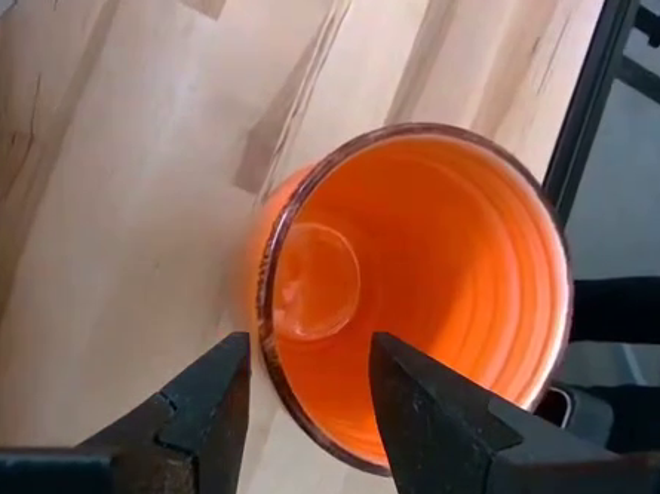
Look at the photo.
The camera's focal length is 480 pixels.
would 51 millimetres of forward travel leave the gripper short of the orange mug located at column 407, row 242
Answer yes or no.
=> yes
Compute the x-y correction (tool frame, no approach) needed to point the gripper at the orange mug located at column 407, row 242.
=> Jog 39 millimetres to the right and 5 millimetres up.
